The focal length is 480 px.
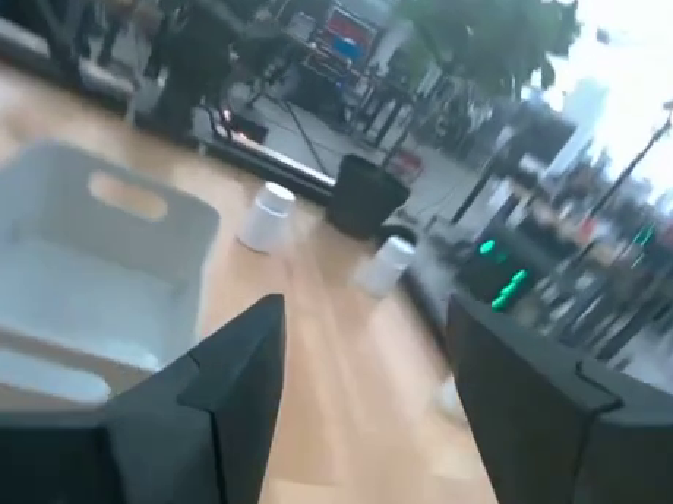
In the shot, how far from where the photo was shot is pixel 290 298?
1.596ft

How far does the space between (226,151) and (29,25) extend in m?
0.34

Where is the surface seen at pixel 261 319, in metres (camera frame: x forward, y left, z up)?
(0.090, 0.014, -0.013)

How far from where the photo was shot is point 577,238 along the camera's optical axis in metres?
3.08

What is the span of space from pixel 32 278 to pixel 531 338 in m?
0.34

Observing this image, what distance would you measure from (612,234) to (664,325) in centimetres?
59.4

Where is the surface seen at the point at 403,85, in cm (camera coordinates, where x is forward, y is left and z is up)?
(320.5, -44.4, 112.4)

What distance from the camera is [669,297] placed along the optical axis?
111.04 inches

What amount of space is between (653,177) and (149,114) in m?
3.10

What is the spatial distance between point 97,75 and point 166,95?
0.11 meters

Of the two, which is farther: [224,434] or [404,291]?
[404,291]

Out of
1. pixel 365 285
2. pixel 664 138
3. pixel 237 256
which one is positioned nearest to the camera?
pixel 237 256

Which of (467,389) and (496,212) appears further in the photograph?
(496,212)

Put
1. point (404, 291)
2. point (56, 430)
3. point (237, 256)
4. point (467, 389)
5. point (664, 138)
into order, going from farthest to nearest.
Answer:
point (664, 138)
point (404, 291)
point (237, 256)
point (467, 389)
point (56, 430)

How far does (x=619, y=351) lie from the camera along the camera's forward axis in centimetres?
292.0

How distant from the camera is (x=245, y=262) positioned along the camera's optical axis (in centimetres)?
50.0

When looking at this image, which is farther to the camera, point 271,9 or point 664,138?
point 664,138

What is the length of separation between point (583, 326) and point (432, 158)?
1.53 metres

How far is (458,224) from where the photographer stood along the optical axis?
3480 mm

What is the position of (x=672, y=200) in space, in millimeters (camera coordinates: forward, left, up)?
(2822, -1954, 299)

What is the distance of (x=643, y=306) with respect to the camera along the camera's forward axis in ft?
9.47

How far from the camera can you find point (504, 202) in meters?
3.31

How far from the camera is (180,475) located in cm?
5.0
